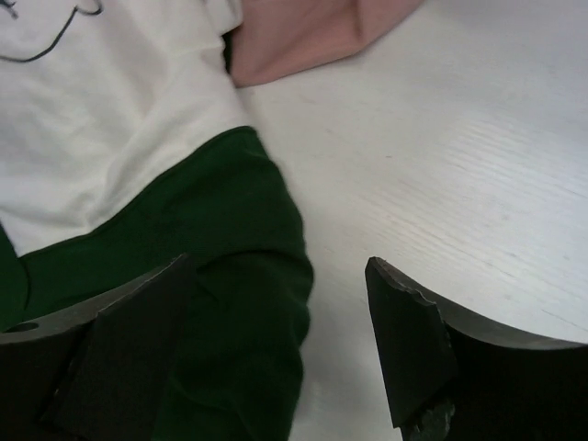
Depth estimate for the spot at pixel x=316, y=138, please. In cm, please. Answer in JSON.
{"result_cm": 21.8}
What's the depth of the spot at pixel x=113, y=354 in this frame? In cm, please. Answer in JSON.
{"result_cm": 8.5}
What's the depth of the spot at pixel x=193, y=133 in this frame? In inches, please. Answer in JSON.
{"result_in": 7.7}
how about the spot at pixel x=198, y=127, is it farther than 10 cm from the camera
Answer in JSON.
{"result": true}
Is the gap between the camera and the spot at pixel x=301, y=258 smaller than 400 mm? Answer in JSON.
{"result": true}
